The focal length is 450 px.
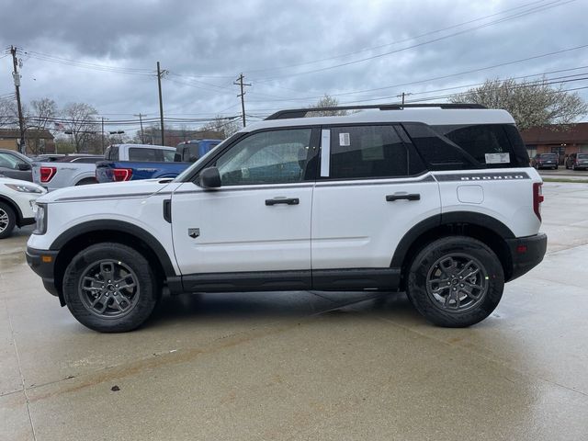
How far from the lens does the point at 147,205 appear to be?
4016 millimetres

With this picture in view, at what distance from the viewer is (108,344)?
3961 mm

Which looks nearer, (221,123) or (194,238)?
(194,238)

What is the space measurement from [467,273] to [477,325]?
0.55 meters

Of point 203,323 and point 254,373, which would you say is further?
point 203,323

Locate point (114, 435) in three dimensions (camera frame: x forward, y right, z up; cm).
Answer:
(266, -106, -127)

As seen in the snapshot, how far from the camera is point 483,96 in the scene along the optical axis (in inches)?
1622

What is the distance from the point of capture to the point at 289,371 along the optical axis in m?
3.38

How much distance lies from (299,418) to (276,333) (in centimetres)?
135

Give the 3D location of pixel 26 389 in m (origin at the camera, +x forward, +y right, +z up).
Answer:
(3.22, -1.91, -1.21)

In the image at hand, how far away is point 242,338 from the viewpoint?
4.02 metres

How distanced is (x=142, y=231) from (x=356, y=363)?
2.16m

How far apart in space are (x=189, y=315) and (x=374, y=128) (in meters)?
2.65

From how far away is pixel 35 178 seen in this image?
11.2m

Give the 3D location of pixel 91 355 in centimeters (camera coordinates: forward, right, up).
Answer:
(376, -169, -112)

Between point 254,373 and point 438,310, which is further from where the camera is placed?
point 438,310

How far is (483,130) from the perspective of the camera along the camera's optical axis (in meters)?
4.09

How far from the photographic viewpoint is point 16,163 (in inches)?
471

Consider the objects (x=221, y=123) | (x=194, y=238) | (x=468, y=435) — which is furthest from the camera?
(x=221, y=123)

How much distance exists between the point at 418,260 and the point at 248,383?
1.88 metres

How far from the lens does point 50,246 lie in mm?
4043

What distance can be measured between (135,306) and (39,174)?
850 centimetres

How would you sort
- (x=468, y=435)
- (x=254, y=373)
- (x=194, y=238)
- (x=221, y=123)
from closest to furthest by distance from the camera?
1. (x=468, y=435)
2. (x=254, y=373)
3. (x=194, y=238)
4. (x=221, y=123)
